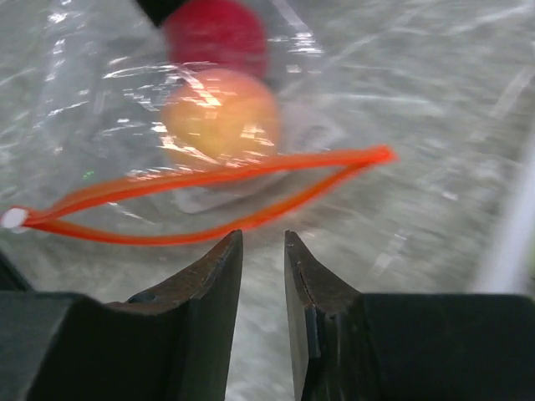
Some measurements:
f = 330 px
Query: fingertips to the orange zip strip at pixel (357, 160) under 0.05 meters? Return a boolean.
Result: false
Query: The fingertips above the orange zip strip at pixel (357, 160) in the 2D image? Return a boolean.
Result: false
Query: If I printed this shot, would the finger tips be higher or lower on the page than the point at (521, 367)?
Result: higher
